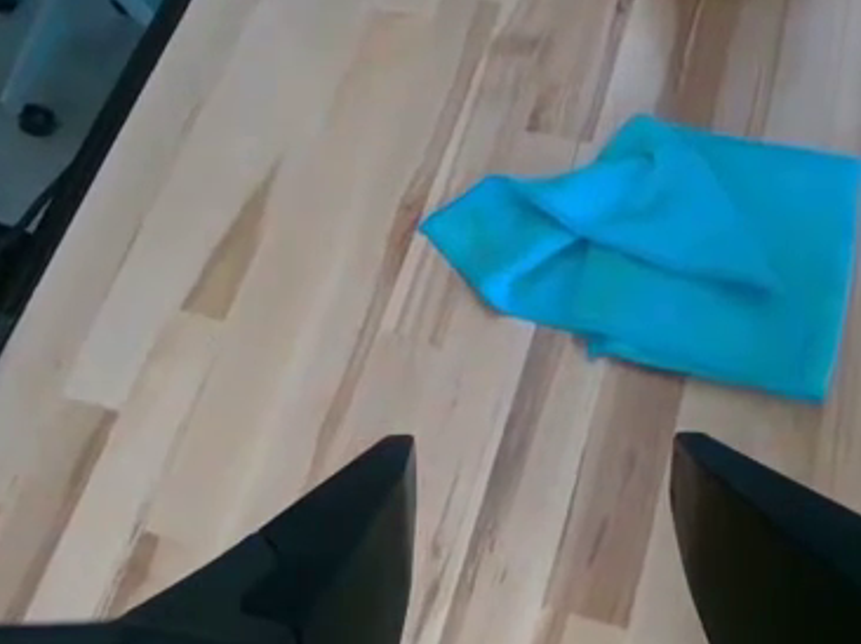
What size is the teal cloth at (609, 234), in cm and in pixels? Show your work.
True size ≈ 23.2 cm
Endpoints: (448, 203), (852, 283)
Apparent size = sqrt((852 - 448)^2 + (283 - 203)^2) = 412 px
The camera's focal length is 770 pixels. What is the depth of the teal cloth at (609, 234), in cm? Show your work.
Depth = focal length * true size / apparent size = 770 * 23.2 / 412 = 43.4 cm
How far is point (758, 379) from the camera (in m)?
0.399
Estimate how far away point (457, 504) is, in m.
0.404
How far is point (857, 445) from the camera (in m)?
0.391
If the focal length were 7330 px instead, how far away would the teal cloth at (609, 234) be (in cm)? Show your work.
Depth = focal length * true size / apparent size = 7330 * 23.2 / 412 = 412.8 cm
